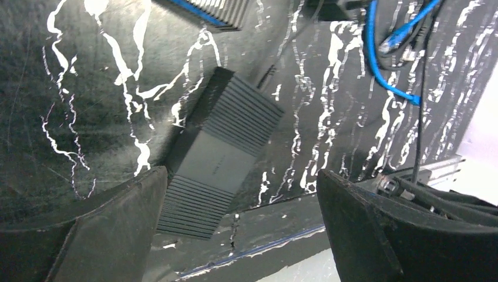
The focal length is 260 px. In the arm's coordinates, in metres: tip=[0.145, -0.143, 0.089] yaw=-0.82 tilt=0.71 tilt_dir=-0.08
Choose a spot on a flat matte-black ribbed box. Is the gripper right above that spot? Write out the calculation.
Flat matte-black ribbed box: at (220, 153)
Going straight down, the gripper lands at: (200, 139)
Gap right in the image ≈ 0.016 m
Gap up in the image ≈ -0.015 m
Image right, in the arm's axes = (cos(yaw), sin(yaw)) = (cos(-0.82), sin(-0.82)) = (0.682, -0.731)
Image up, in the arm's axes = (-sin(yaw), cos(yaw)) = (0.731, 0.682)
Move = gap right × image right + gap up × image up = 0.016 × (0.682, -0.731) + (-0.015) × (0.731, 0.682) = (0.000, -0.022) m
Target = tip + move = (0.145, -0.143) + (0.000, -0.022) = (0.145, -0.165) m
Distance to move = √(0.000² + (-0.022)²) = 0.022 m
Lined up (within 0.02 m)? 0.022 ≥ 0.02, so no
